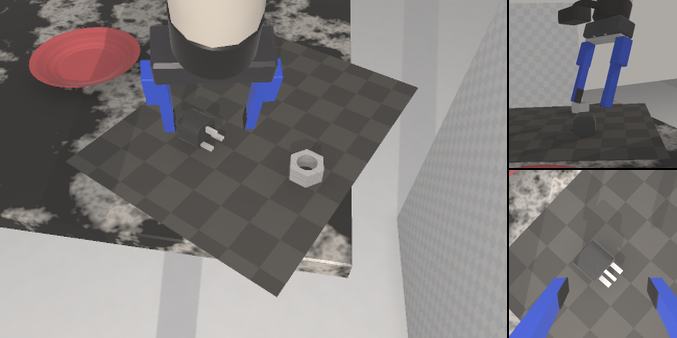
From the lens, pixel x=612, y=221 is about 0.194 metres away.
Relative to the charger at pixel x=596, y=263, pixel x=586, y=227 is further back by 0.042 metres.
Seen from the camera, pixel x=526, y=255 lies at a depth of 0.209 metres.
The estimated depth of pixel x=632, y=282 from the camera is 0.181 metres.
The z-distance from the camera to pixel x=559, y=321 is 0.192 metres.
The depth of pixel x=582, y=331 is 0.185 metres.
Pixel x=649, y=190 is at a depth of 0.190 metres.
